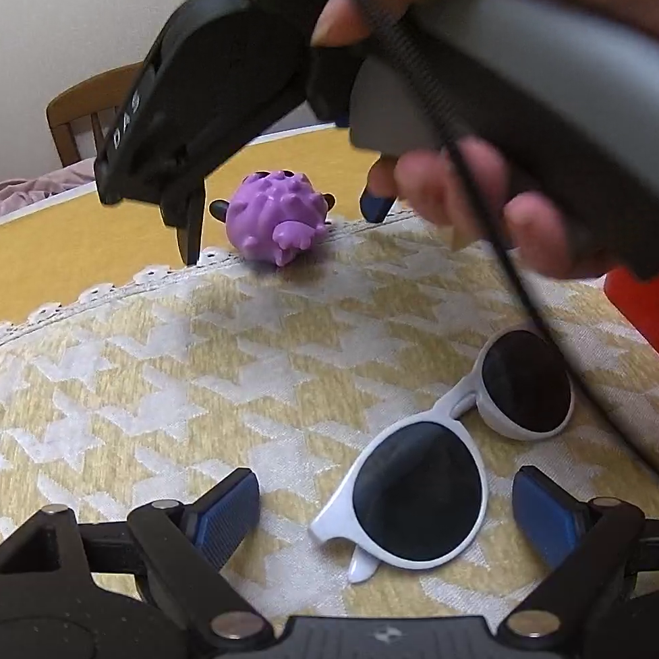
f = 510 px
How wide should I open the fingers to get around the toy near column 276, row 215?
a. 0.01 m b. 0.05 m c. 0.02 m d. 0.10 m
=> b. 0.05 m
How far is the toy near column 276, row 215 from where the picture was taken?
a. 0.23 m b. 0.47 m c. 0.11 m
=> a. 0.23 m
